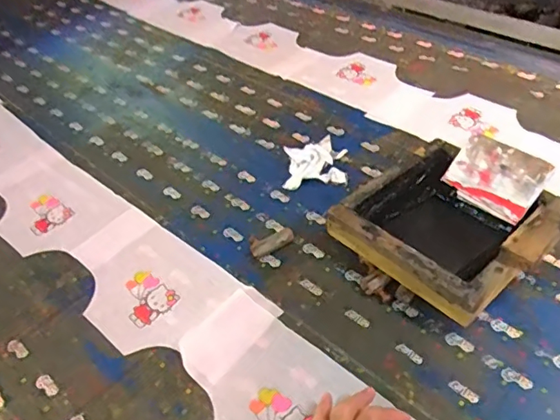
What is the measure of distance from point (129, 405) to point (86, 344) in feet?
0.38

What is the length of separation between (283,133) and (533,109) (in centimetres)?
45.8

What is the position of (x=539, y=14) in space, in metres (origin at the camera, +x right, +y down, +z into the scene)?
(0.931, -0.703, 1.768)

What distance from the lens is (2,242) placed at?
837 mm

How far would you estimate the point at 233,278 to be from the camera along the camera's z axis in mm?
697

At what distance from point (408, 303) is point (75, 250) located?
486mm

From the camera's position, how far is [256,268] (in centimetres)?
71.2

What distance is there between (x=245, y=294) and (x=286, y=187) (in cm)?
21.8

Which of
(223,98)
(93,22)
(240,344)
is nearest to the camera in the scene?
(240,344)

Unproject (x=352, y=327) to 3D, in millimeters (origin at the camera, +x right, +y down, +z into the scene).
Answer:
(91, 147, 625)

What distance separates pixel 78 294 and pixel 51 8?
3.687 feet

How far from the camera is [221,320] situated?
0.65m

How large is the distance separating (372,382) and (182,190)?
17.91 inches

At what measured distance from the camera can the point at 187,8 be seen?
1418 mm

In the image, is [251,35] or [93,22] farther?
[93,22]

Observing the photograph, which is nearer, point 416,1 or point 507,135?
point 507,135

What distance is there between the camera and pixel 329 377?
1.881 feet

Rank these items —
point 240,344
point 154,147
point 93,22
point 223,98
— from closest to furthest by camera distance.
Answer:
1. point 240,344
2. point 154,147
3. point 223,98
4. point 93,22

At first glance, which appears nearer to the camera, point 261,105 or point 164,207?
point 164,207

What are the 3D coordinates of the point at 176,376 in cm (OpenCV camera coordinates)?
(-12.2, 19.7, 60.5)

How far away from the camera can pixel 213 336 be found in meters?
0.64

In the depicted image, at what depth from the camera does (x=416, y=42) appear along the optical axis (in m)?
1.12

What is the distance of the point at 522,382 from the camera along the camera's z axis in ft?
1.80
